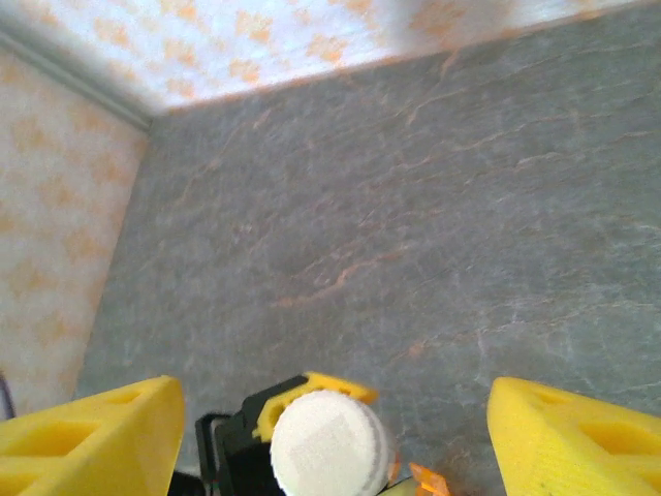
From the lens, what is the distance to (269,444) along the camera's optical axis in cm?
21.1

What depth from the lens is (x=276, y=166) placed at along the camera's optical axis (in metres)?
0.552

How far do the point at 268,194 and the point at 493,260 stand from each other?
0.303 metres

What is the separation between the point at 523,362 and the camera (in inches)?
13.41

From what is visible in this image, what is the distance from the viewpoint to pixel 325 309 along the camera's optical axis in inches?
17.72

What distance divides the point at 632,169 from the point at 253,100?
495 mm

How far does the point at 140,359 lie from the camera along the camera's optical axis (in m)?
0.574

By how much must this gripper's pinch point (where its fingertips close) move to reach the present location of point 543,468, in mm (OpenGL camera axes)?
(36, -4, 23)

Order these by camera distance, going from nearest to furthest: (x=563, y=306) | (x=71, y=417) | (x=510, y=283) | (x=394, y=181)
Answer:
(x=71, y=417) → (x=563, y=306) → (x=510, y=283) → (x=394, y=181)

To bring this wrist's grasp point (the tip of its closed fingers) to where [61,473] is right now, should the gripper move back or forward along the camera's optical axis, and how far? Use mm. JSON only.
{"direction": "back", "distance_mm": 37}

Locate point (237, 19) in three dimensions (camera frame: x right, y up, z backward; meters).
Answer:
(-0.121, 0.280, -0.498)

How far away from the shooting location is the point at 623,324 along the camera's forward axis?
31.4 cm

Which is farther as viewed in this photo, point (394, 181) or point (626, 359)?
point (394, 181)

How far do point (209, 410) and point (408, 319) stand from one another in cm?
27.4

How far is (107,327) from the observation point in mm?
634

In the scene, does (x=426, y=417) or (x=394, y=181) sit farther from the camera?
(x=394, y=181)

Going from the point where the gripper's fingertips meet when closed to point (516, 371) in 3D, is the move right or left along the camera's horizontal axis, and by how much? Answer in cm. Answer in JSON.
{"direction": "right", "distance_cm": 15.5}

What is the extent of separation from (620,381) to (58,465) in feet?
1.196

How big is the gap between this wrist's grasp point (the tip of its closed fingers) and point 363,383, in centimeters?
32.9

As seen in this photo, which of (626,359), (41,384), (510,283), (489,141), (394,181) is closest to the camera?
(626,359)

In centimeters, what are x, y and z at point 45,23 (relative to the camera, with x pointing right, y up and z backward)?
(-41.2, 31.6, -57.2)

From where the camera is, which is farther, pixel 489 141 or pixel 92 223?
pixel 92 223

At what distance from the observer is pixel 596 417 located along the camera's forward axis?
7.1 cm

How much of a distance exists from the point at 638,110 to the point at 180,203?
58.6cm

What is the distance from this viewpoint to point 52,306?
2.154ft

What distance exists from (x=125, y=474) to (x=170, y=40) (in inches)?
24.35

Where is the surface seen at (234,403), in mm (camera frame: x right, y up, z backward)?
(-117, -187, -473)
